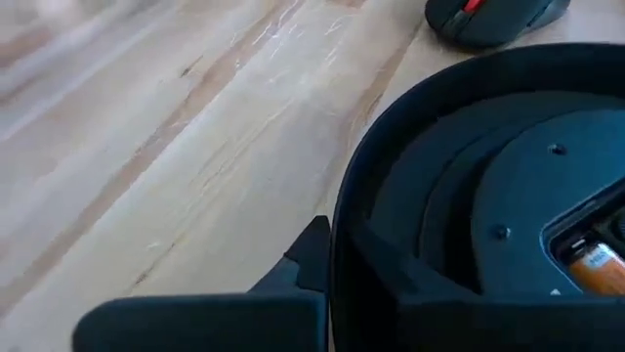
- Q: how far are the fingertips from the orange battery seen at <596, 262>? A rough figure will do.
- approx 0.07 meters
